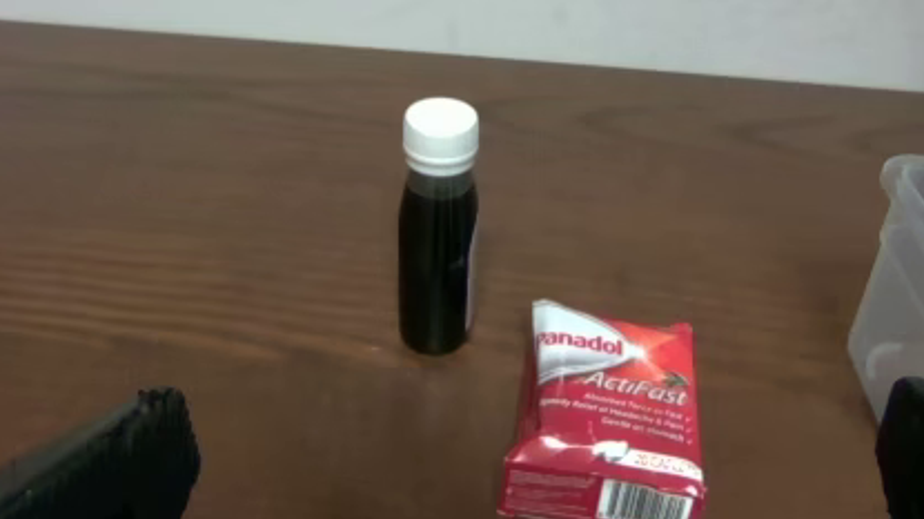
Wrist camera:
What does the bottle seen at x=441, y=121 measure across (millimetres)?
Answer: about 31 millimetres
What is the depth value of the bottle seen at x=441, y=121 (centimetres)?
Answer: about 28.0 centimetres
